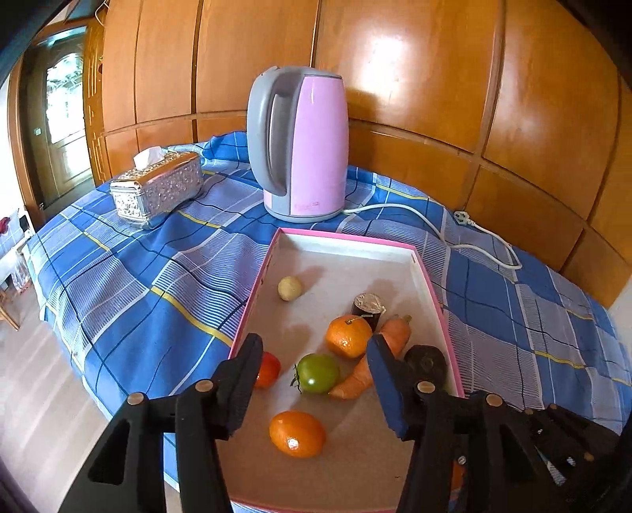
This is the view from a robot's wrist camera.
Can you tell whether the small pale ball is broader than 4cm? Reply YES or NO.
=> NO
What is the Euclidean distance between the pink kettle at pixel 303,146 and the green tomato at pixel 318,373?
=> My estimate is 28.4cm.
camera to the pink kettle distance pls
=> The pink kettle sits about 30.2cm away.
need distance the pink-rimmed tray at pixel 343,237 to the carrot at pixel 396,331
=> Close to 15.1cm.
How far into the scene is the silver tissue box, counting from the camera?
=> 33.9cm from the camera.
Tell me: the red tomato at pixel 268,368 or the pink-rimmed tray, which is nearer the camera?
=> It's the red tomato.
